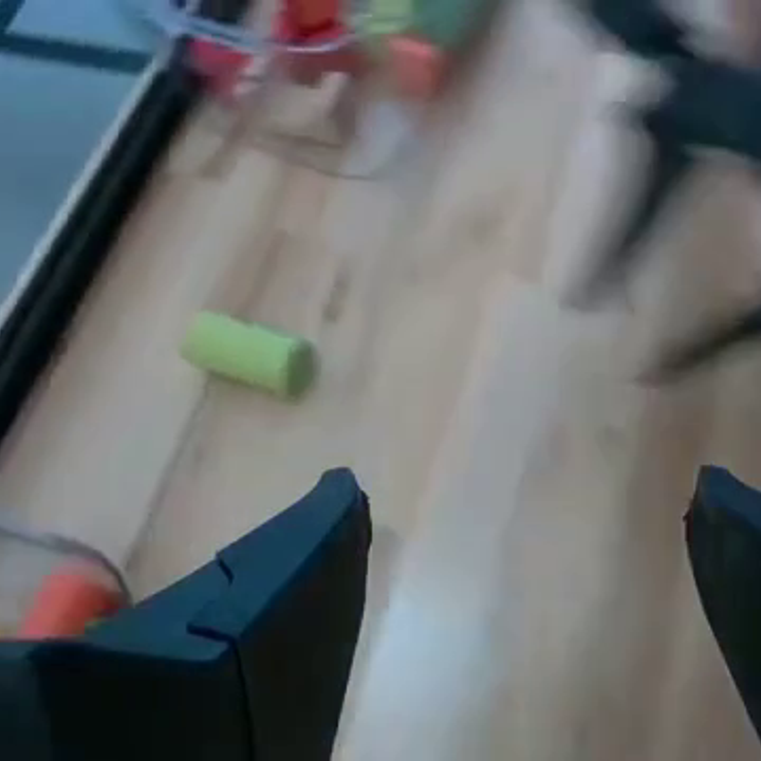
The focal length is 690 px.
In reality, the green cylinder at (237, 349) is 2.9 centimetres wide.
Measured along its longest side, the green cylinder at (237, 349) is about 7.4 centimetres.
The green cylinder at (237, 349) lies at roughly 35.3 centimetres from the camera.
